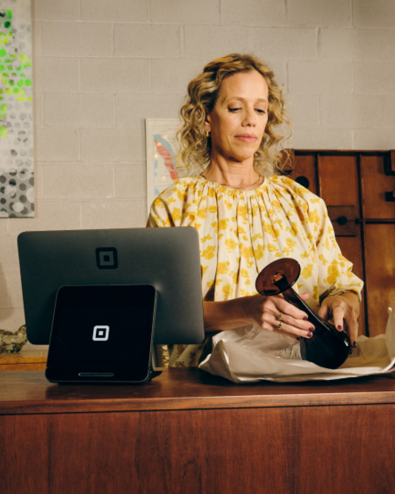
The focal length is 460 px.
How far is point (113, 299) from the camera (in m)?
0.851
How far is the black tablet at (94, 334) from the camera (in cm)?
83.6
